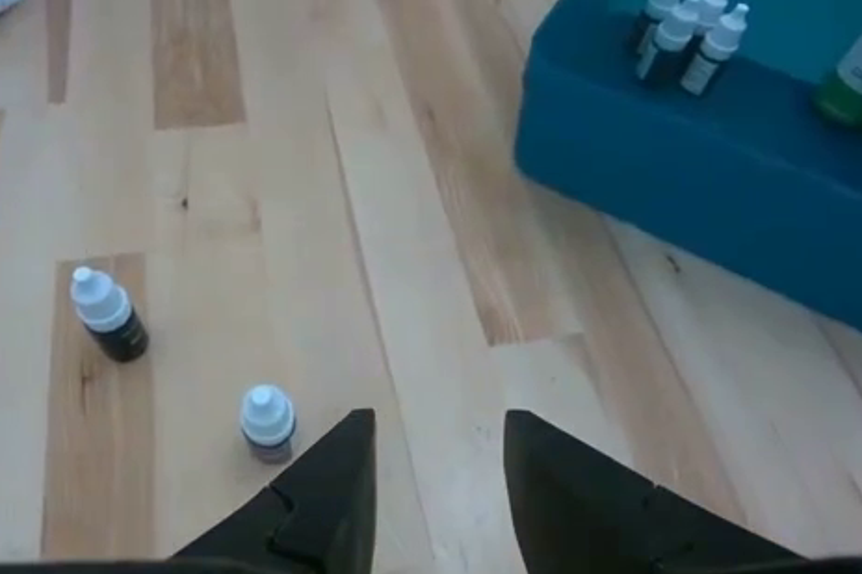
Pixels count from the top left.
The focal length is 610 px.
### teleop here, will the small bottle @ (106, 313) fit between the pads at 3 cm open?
yes

